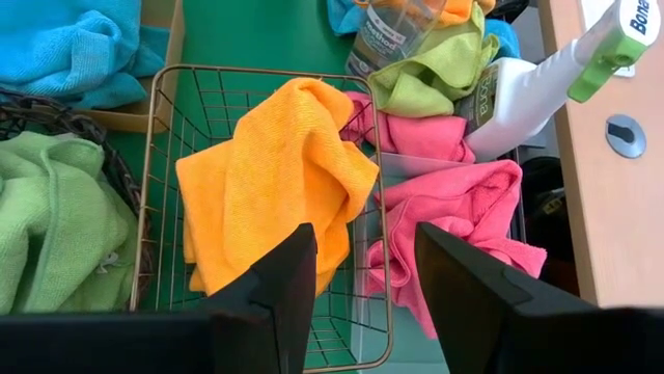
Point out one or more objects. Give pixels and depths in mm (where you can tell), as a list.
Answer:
- wire basket [167, 95]
- orange towel [275, 181]: 317 mm

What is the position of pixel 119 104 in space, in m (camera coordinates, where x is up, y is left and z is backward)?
(0.096, 0.247, -0.391)

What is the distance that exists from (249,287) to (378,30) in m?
0.381

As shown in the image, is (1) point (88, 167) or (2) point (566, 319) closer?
(2) point (566, 319)

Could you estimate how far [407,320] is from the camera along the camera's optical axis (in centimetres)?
42.6

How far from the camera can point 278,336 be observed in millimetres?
63

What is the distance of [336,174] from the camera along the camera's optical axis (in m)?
0.290

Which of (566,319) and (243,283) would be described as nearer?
(566,319)

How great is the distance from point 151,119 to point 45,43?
0.148m

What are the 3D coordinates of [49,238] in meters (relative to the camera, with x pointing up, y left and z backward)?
(-0.040, 0.216, -0.256)

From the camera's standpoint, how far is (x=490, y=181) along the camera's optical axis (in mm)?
410

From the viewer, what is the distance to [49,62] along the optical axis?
1.088 ft

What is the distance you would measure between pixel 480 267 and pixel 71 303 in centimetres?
34.5

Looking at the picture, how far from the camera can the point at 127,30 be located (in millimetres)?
374

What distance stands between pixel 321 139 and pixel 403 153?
7.87 inches

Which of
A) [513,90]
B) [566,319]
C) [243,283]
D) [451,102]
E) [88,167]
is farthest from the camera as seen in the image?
[451,102]

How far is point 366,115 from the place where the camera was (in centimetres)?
42.7

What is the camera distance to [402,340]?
420mm
